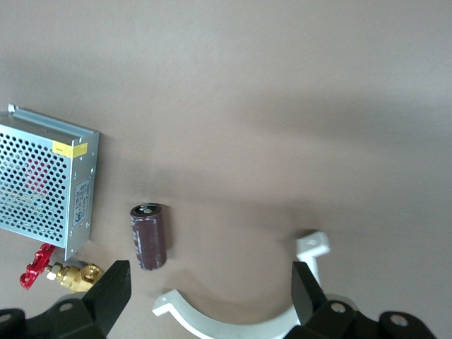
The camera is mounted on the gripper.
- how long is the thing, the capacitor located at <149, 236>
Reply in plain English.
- It's about 6.6 cm long.
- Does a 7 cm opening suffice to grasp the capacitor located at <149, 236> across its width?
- yes
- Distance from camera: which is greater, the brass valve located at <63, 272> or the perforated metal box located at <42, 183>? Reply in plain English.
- The brass valve is farther.
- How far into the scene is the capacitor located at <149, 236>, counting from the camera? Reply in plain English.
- Approximately 26.4 cm.
